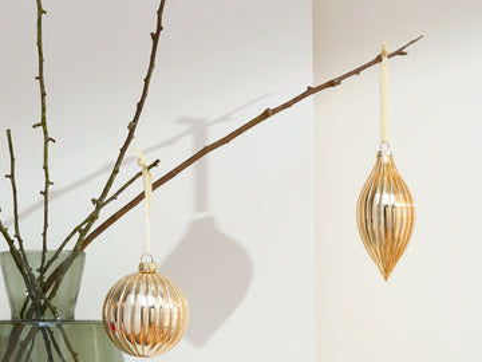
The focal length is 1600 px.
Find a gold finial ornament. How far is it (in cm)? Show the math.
Position in the image: (386, 199)
Edge pixels: (386, 43), (386, 279)
Size in the image = 279 - 43 = 236 px
Actual size ≈ 22.8 cm
Depth = focal length * actual size / size in the image = 1600 * 22.8 / 236 = 154.6 cm
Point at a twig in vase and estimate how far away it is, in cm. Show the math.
Position in the image: (241, 132)
Edge pixels: (78, 244), (421, 35)
Size in the image = sqrt((421 - 78)^2 + (244 - 35)^2) = 402 px
Actual size ≈ 38.2 cm
Depth = focal length * actual size / size in the image = 1600 * 38.2 / 402 = 152.0 cm
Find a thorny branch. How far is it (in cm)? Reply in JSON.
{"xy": [39, 48], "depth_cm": 148.2}
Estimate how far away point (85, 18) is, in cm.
163.5
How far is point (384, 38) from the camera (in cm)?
170.6
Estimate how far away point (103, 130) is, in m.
1.644
